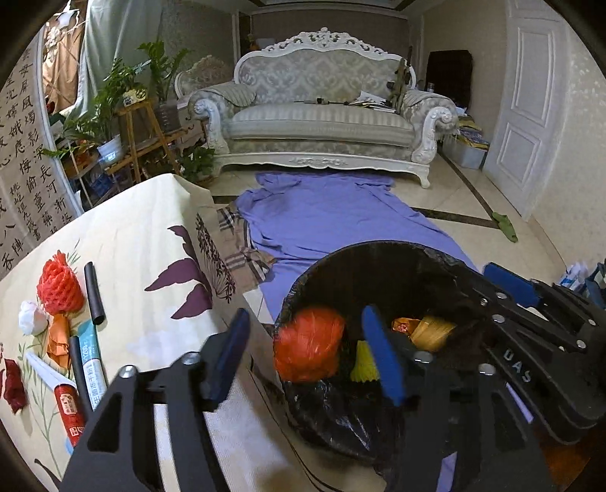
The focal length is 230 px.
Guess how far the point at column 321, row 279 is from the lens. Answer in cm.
27.8 cm

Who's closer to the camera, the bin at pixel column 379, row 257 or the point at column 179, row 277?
The point at column 179, row 277

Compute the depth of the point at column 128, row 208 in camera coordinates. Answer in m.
0.256 m

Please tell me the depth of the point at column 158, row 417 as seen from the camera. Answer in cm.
9.3 cm

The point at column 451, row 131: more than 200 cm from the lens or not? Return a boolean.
False

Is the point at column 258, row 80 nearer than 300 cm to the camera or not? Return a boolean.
True

